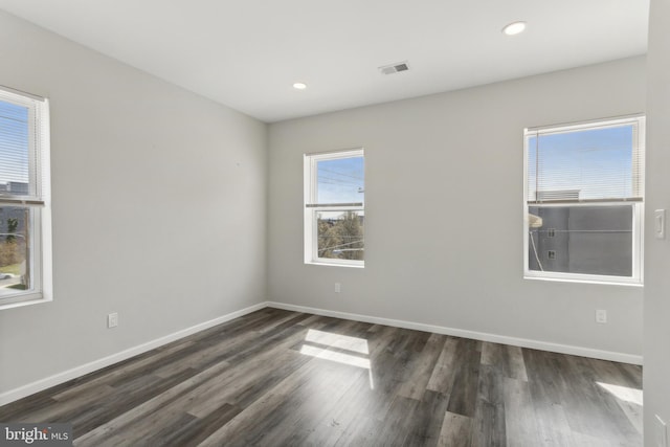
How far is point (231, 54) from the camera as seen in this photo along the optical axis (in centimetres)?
271

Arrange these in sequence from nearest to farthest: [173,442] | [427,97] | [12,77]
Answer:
[173,442], [12,77], [427,97]

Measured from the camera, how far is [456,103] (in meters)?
3.38

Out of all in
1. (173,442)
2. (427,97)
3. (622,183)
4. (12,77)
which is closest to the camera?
(173,442)

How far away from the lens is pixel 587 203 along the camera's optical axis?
2912 mm

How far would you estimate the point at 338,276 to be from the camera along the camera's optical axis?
4.09m

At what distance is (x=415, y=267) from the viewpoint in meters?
3.60

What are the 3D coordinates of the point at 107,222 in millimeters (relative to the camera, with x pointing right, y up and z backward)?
(-1974, 9, -2711)

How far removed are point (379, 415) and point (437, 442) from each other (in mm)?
384

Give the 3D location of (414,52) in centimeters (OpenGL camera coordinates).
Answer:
(68, 146, -267)

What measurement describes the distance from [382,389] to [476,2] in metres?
2.78

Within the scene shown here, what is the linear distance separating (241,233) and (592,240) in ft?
12.7

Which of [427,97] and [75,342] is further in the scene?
[427,97]

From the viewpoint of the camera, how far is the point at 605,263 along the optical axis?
2908 mm

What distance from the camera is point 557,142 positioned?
3.05m

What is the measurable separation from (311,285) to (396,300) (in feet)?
3.92

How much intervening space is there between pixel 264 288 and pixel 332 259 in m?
1.14

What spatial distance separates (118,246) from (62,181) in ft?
2.22

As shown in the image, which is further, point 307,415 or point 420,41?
point 420,41

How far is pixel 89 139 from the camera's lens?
102 inches

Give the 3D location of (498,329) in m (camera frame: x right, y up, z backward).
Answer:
(1.68, -1.09, -3.21)

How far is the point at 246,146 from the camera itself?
423cm
